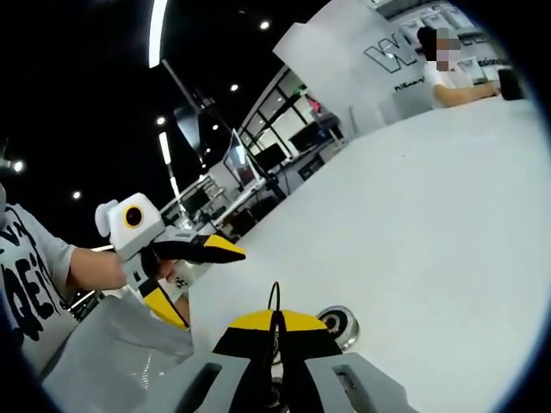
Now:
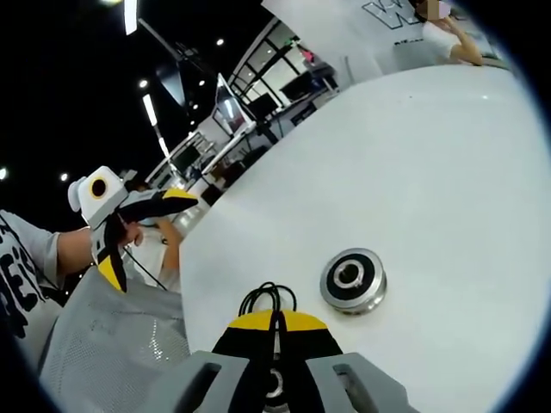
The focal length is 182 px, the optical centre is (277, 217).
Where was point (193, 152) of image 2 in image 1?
[203, 196]
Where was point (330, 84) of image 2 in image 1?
[335, 135]
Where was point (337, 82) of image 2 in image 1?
[342, 132]
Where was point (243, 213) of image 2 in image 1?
[251, 268]
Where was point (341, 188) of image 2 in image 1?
[334, 254]
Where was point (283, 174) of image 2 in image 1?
[288, 234]
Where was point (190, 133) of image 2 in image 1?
[201, 176]
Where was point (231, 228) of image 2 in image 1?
[240, 280]
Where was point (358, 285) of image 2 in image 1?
[335, 331]
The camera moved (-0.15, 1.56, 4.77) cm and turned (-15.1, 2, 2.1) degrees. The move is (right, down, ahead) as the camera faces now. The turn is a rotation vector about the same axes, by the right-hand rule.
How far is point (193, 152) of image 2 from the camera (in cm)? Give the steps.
Match in image 1: (203, 196)
Lens distortion: too large to triangulate
Depth by eye ≈ 234.3 cm
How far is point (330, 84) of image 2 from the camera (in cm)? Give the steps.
Match in image 1: (335, 135)
Lens distortion: too large to triangulate
Depth by eye ≈ 149.4 cm
